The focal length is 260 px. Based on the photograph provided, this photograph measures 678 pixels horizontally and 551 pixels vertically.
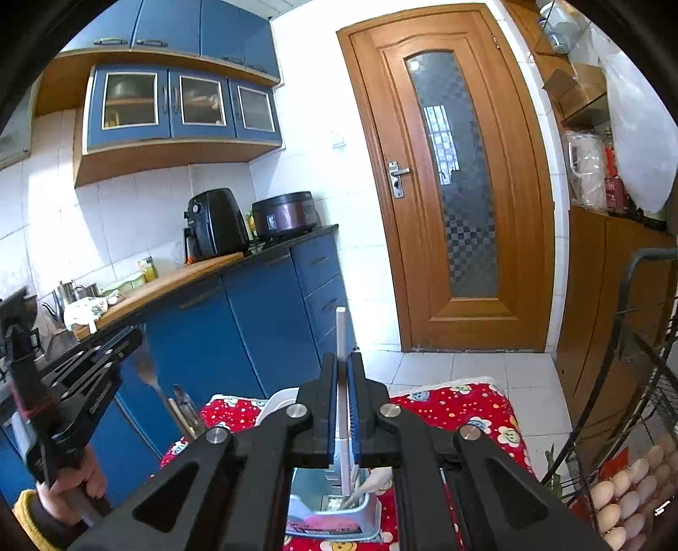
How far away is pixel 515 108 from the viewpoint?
29.16 inches

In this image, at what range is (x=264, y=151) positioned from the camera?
1.302 meters

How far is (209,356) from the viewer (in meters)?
0.702

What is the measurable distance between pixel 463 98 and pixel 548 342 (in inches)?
51.38

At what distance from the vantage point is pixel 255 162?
4.699ft

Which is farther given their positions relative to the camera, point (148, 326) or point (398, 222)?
point (398, 222)

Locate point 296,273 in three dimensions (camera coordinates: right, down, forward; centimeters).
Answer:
(-18.6, -9.1, 110.3)

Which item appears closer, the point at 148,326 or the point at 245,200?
the point at 148,326

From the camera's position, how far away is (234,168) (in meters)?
1.355

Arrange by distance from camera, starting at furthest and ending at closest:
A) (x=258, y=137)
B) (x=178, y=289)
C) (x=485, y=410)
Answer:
(x=258, y=137)
(x=178, y=289)
(x=485, y=410)

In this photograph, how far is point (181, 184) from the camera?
3.441ft

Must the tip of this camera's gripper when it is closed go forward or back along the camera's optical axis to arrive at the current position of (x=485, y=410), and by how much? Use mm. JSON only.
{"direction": "forward", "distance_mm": 192}

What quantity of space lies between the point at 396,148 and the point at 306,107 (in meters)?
0.577

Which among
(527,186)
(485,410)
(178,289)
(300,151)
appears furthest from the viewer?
(300,151)

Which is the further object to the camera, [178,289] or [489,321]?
[489,321]

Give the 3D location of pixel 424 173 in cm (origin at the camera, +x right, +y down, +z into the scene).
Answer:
(39.6, -56.9, 108.0)

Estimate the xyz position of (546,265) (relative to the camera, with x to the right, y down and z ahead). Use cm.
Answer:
(98.7, -14.1, 95.2)

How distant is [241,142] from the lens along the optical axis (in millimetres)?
1038

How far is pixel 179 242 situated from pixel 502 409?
4.392 feet

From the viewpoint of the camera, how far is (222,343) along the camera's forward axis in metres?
0.749

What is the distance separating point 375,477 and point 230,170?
160.8 cm

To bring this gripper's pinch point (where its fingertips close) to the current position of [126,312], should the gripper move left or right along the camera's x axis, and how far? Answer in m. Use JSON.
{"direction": "left", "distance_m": 0.504}

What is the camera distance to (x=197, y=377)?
65.8 centimetres

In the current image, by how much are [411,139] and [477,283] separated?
2.543 ft

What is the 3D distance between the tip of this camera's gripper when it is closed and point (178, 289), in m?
0.652

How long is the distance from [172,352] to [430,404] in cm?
63.9

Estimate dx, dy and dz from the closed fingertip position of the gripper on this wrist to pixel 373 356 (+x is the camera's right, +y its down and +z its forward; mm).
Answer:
(200, 333, 1391)
